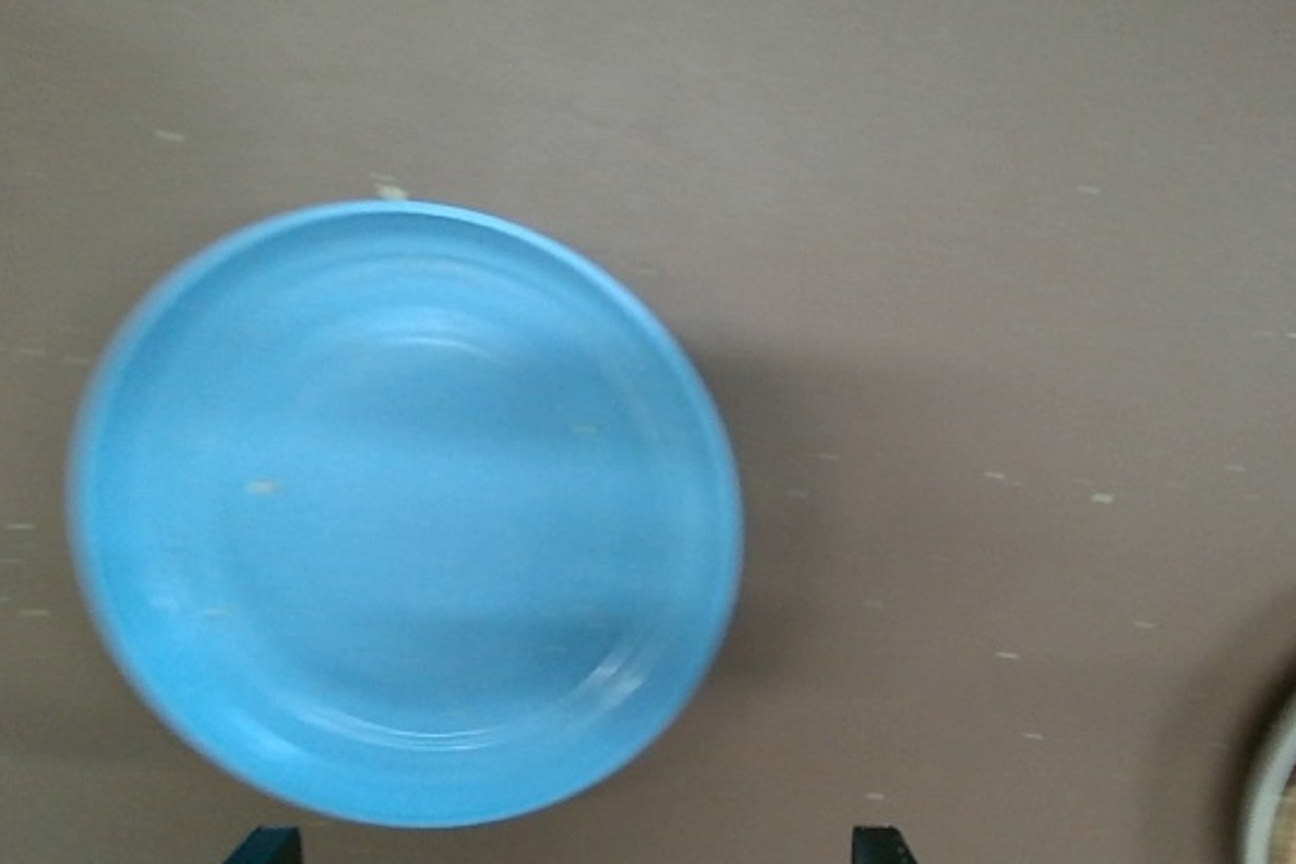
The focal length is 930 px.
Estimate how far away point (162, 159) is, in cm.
27.6
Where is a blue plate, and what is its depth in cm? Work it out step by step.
Location: (404, 512)
Opposite edges: (68, 513), (740, 513)
Size in pixels = 740 − 68 = 672 px
True size ≈ 20.2 cm
Depth = focal length × true size ÷ size in pixels = 930 × 20.2 ÷ 672 = 28.0 cm
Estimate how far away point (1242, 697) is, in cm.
34.3
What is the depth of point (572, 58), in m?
0.275
